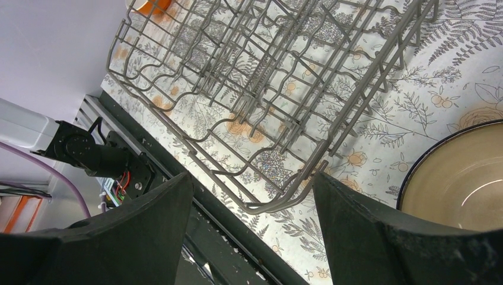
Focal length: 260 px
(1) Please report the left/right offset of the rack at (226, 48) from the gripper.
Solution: Left 47 millimeters.
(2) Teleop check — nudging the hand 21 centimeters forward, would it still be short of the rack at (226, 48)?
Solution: Yes.
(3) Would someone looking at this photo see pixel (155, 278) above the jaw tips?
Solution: No.
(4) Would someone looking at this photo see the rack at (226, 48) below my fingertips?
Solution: No.
